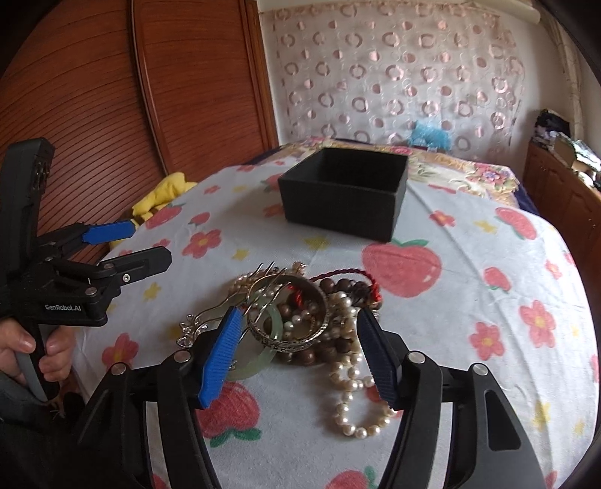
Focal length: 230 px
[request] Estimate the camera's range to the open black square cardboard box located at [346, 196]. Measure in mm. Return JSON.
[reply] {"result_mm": 213}
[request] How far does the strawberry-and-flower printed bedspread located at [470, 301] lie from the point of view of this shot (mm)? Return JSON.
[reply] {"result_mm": 155}
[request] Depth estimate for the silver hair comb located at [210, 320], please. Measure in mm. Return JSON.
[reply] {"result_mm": 174}
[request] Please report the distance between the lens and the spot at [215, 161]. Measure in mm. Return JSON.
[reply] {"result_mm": 1027}
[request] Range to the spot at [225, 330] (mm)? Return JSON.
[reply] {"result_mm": 91}
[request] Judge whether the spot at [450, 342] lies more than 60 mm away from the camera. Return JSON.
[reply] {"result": true}
